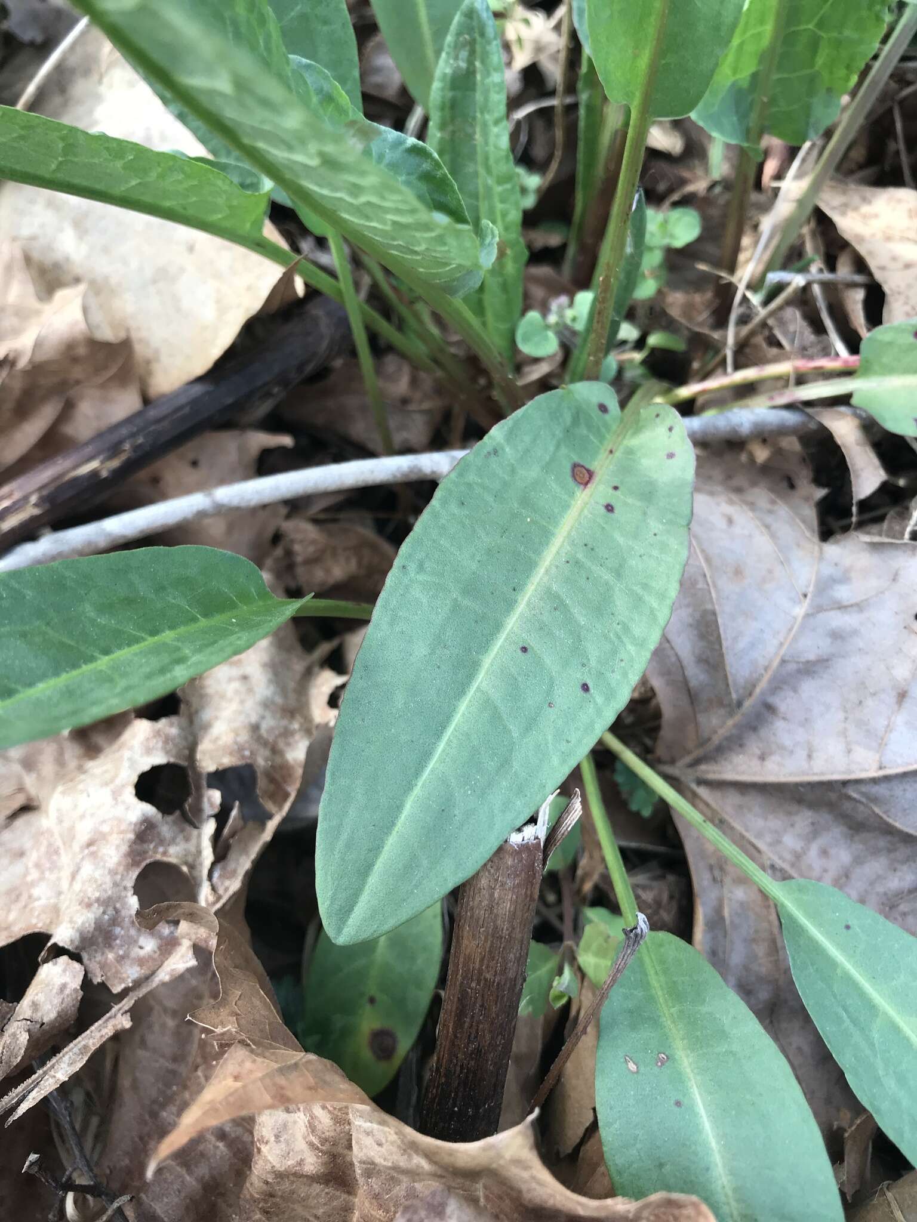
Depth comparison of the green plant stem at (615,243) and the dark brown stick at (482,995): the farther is the green plant stem.
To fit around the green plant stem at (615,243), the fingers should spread 4 mm.
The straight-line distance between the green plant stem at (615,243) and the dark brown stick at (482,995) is 132 mm.
